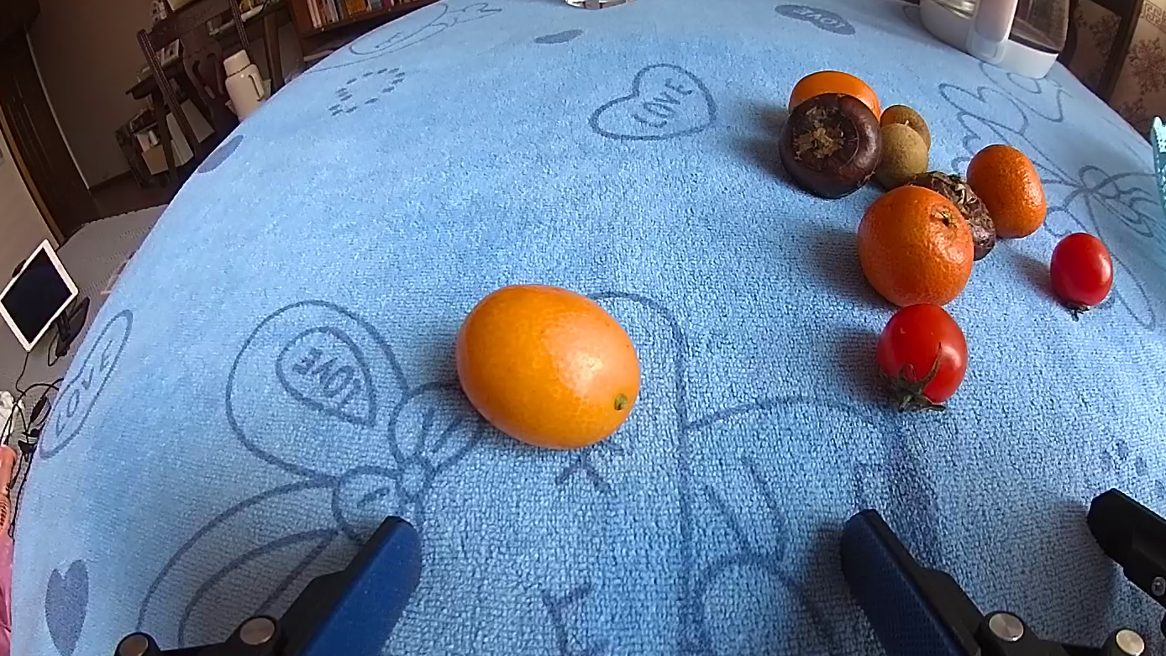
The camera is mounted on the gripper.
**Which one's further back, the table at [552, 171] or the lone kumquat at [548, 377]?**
It's the table.

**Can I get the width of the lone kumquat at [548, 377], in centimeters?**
Just about 4.2 centimeters.

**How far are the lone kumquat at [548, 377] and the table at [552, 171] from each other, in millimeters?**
About 121 millimeters, straight-line.

